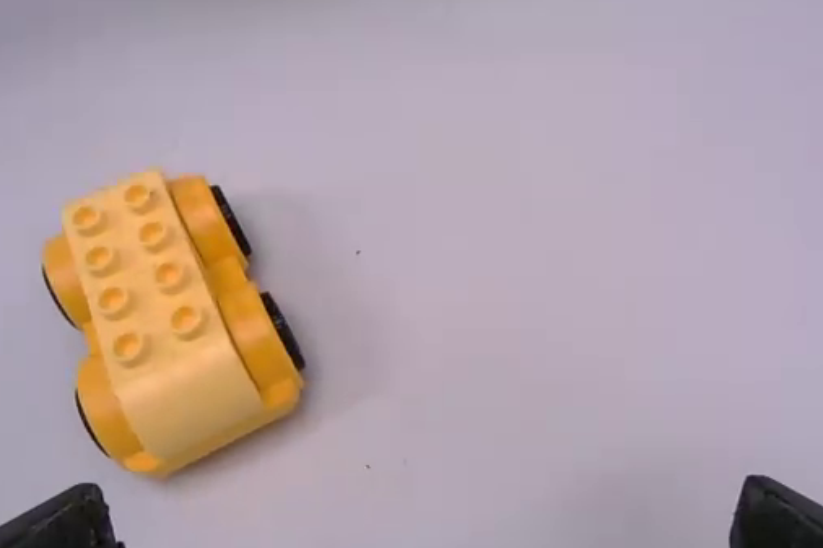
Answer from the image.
- Left of the end effector or right of it, where's the car?
= left
- Would the gripper still be short of the car after advancing 45 millimetres in the direction it points? (Y/N)
= Y
